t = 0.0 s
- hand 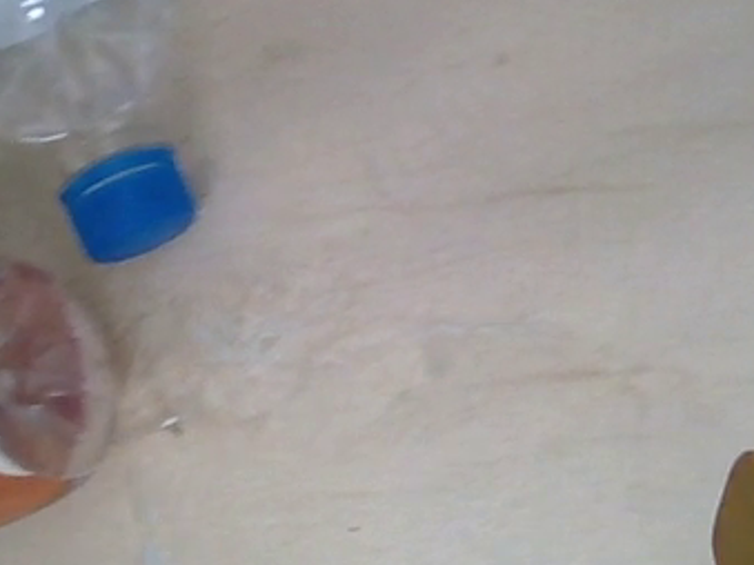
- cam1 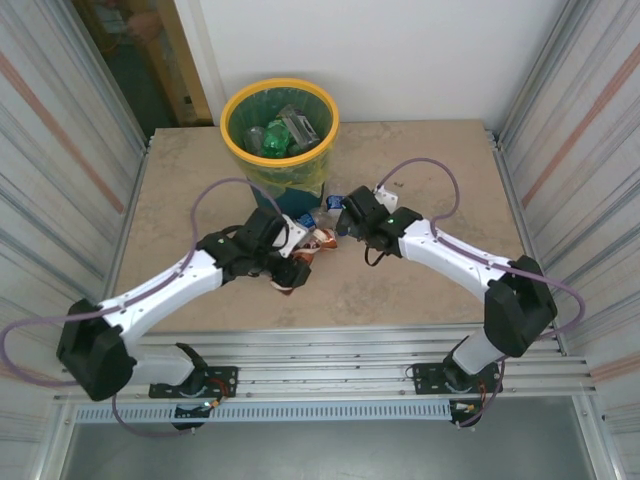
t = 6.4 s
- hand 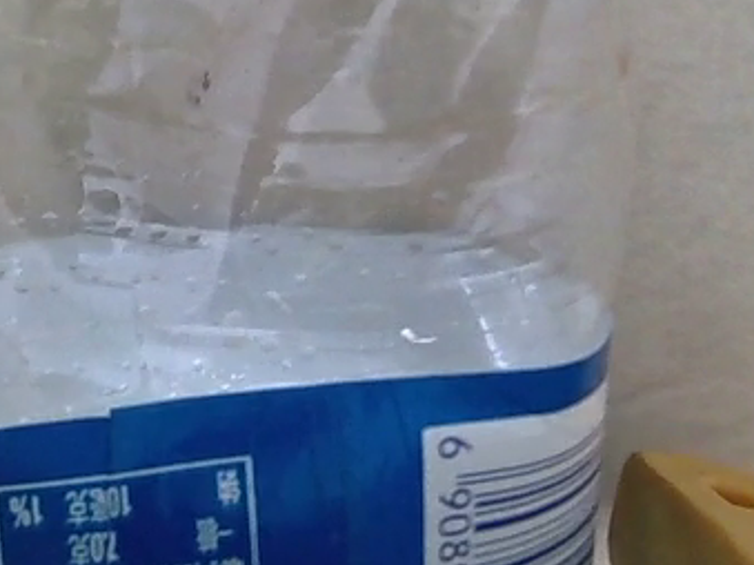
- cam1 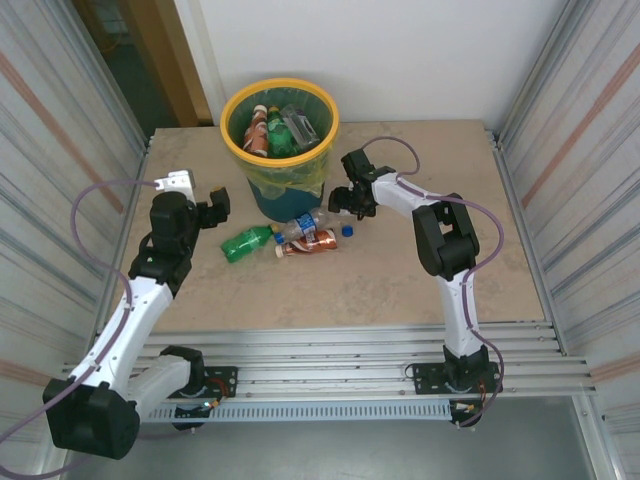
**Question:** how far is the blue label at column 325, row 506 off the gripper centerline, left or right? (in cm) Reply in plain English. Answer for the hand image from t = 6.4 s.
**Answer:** The horizontal offset in the image from the tool tip to the blue label at column 325, row 506 is 0.3 cm right.

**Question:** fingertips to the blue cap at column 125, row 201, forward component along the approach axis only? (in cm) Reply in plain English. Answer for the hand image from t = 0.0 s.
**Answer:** Along where the gripper points, the separation between its tips and the blue cap at column 125, row 201 is 11.5 cm.

